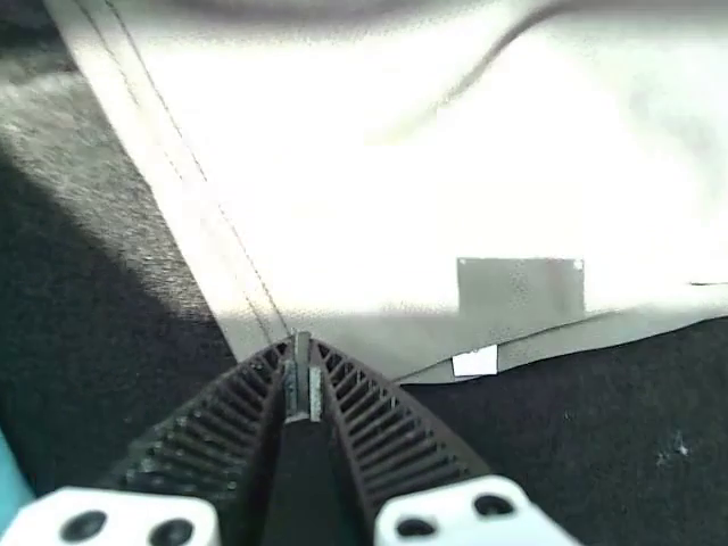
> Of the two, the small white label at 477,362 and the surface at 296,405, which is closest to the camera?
the surface at 296,405
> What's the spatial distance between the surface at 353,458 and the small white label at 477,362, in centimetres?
8.3 centimetres
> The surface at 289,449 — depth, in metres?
0.185 metres
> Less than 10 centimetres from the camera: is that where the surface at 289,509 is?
nope
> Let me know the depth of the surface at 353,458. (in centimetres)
9.0 centimetres
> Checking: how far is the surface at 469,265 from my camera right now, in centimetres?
15.4 centimetres
